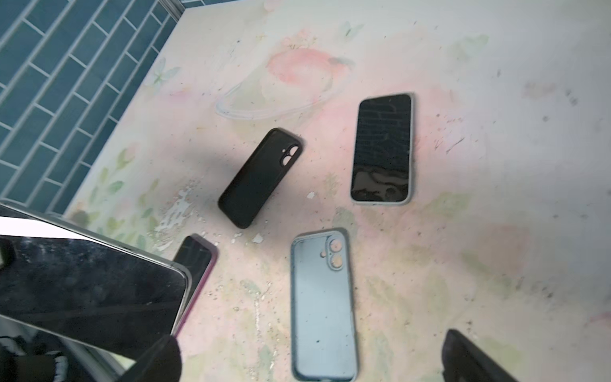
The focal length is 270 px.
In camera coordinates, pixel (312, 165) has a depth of 0.394 m.
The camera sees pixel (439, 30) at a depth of 0.398 m.
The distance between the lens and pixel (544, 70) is 0.319 m.
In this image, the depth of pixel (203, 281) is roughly 0.382 m.
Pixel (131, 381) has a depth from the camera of 0.072 m.
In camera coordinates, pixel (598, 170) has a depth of 0.263 m.
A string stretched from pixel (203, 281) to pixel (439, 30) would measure 0.485 m.
